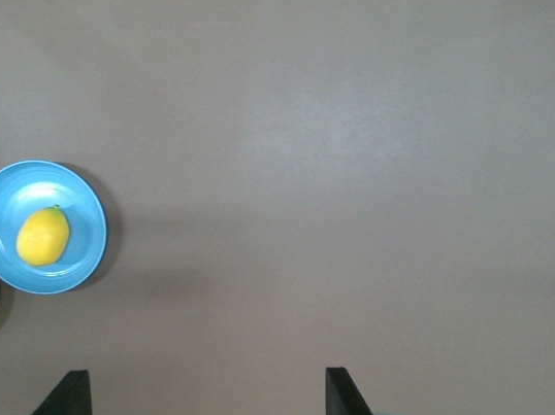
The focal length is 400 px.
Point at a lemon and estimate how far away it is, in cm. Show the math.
Pixel: (43, 233)
Opposite edges: (34, 212), (51, 263)
Apparent size = sqrt((51 - 34)^2 + (263 - 212)^2) = 54 px
Real size ≈ 7.5 cm
Distance from the camera = focal length * real size / apparent size = 400 * 7.5 / 54 = 55.6 cm
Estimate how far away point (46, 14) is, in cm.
56.6
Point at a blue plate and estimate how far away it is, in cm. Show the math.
Pixel: (25, 186)
Opposite edges: (40, 161), (40, 292)
Apparent size = 292 - 161 = 131 px
Real size ≈ 19.9 cm
Distance from the camera = focal length * real size / apparent size = 400 * 19.9 / 131 = 60.8 cm
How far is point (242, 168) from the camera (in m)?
0.588
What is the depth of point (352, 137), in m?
0.574
